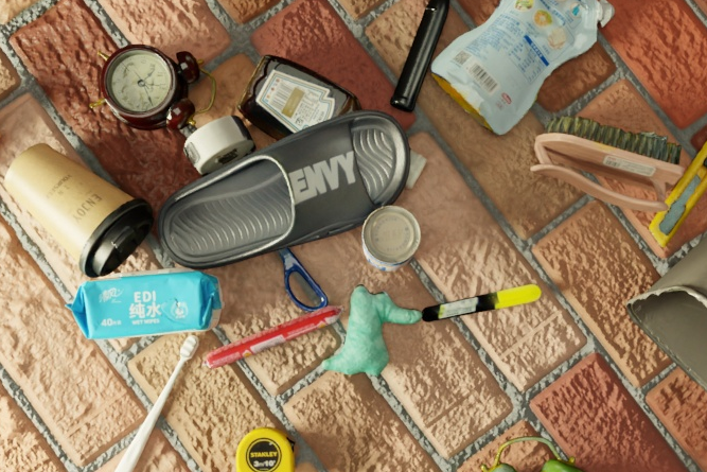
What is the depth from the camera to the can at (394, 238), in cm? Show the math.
Edge pixels: (390, 205), (390, 271)
True span across the view ≈ 6.3 cm
Apparent span = 271 − 205 = 66 px
Focal length ≈ 970 px
Depth = focal length × true span ÷ apparent span = 970 × 6.3 ÷ 66 = 92.6 cm
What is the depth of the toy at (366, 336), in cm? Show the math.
Edge pixels: (383, 291), (348, 374)
True span across the view ≈ 9.0 cm
Apparent span = √((383 − 348)² + (374 − 291)²) = 90 px
Depth = focal length × true span ÷ apparent span = 970 × 9.0 ÷ 90 = 97.0 cm
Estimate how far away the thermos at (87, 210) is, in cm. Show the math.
Edge pixels: (25, 149), (130, 254)
True span across the view ≈ 14.6 cm
Apparent span = √((130 − 25)² + (254 − 149)²) = 148 px
Depth = focal length × true span ÷ apparent span = 970 × 14.6 ÷ 148 = 95.7 cm
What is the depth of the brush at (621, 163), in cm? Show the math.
Edge pixels: (534, 140), (682, 174)
True span across the view ≈ 15.2 cm
Apparent span = √((682 − 534)² + (174 − 140)²) = 152 px
Depth = focal length × true span ÷ apparent span = 970 × 15.2 ÷ 152 = 97.0 cm
